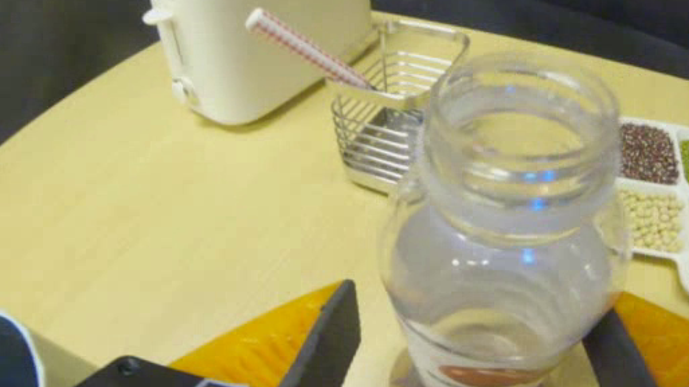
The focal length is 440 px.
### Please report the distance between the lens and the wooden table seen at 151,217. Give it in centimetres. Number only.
33.5

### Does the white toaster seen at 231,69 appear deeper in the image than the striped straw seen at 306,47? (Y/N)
Y

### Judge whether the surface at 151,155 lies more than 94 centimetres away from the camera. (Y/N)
N

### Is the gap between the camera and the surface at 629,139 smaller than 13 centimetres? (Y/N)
N

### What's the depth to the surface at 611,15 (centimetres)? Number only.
48.2

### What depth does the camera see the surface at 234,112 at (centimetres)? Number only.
38.7

